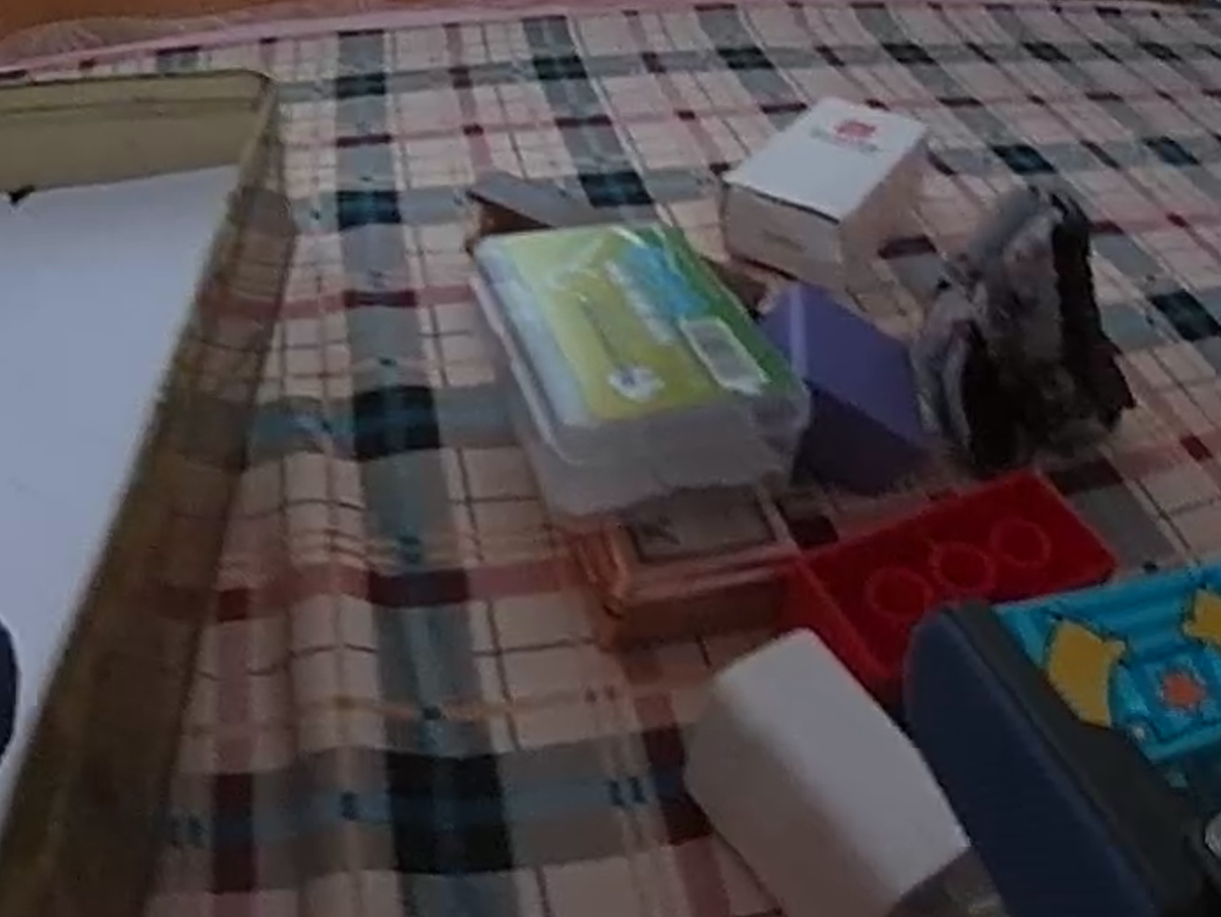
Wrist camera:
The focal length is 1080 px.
A rangefinder aimed at the white charger accidentally measured the purple block at pixel 847,382 instead. Is the resulting reading for the white charger too low or too high?

too high

To move the white box at pixel 831,175 farther from the middle of the picture, which way would it have to go, right or left?

right

The white charger would vanish from the frame earliest under a pan in which direction, right or left?

left

For someone facing the camera, would it be right to tell them the white charger is on their right compared to the blue brick at pixel 1153,680?

yes

